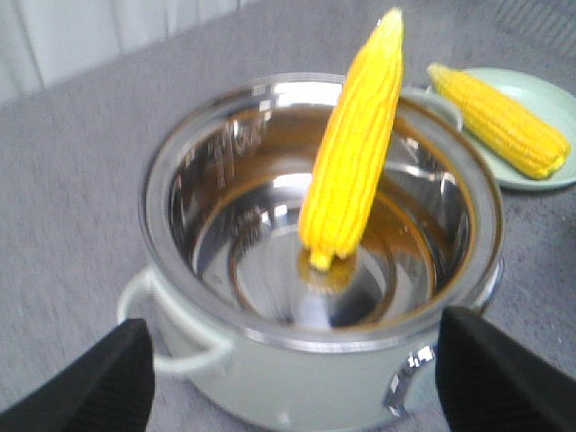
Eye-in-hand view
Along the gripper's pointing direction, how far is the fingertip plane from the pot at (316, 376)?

approximately 5.2 inches

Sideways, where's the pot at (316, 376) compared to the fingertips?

right by 0.6 inches

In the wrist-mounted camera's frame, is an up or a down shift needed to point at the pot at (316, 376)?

down

